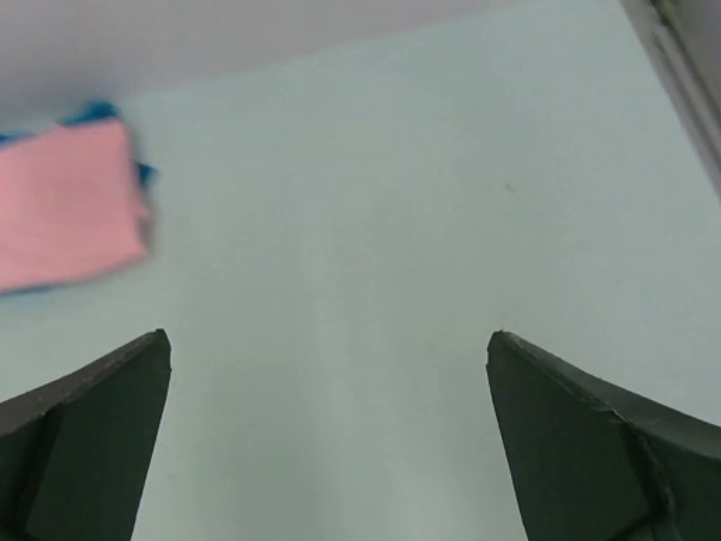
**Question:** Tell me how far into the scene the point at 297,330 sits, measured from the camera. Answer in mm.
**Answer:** 508 millimeters.

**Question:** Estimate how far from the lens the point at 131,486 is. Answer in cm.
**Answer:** 11.8 centimeters.

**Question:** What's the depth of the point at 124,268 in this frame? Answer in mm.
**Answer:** 562 millimeters.

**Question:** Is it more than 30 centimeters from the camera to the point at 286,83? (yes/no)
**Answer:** Yes.

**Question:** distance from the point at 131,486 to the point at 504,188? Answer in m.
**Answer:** 0.477 meters.

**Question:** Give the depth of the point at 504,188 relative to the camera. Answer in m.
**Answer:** 0.537 meters.

